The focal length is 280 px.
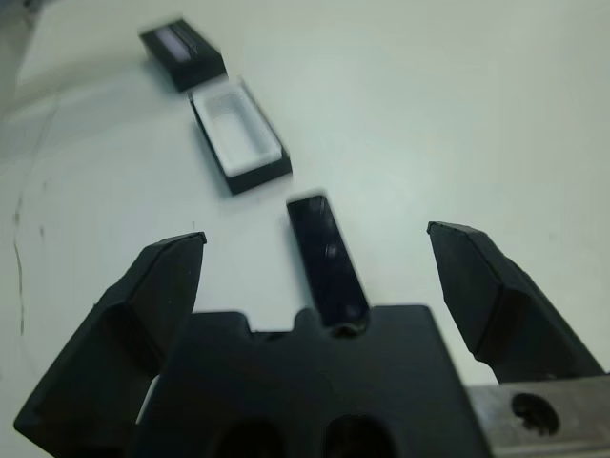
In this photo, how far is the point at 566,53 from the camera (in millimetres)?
265

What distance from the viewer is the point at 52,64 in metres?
0.341

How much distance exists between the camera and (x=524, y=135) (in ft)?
0.710

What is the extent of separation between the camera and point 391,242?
18.0cm

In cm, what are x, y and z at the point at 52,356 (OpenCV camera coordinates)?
(-15.2, 6.4, 16.0)

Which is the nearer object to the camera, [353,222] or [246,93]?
[353,222]

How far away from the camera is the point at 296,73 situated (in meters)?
0.280

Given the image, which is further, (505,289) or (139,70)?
(139,70)

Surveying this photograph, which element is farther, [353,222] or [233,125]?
[233,125]

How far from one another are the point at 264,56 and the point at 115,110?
15.9 centimetres

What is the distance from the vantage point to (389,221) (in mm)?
188

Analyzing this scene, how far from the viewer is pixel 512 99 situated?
0.237 m

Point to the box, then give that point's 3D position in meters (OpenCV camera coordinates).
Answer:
[238, 136], at (-0.063, -0.090, 0.235)

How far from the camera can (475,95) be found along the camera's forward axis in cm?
24.3

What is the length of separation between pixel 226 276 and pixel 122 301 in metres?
0.107

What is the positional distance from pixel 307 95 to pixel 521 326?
254 mm

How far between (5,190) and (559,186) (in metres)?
0.433

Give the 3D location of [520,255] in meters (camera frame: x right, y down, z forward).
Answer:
(0.124, 0.006, 0.169)
